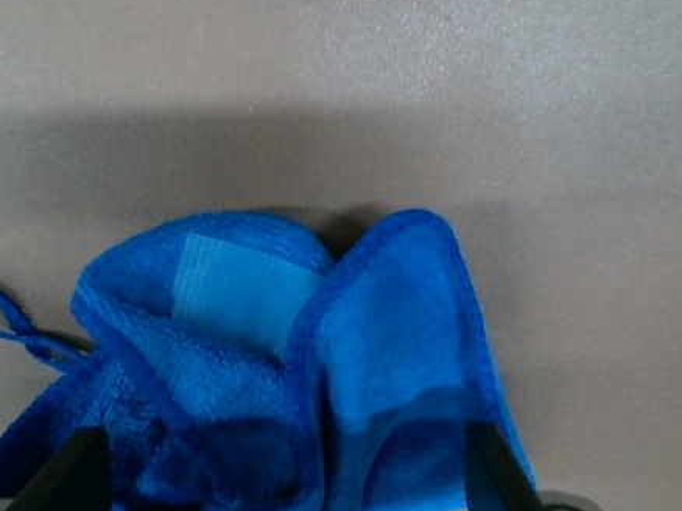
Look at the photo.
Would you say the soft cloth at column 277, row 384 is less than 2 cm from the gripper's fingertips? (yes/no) No.
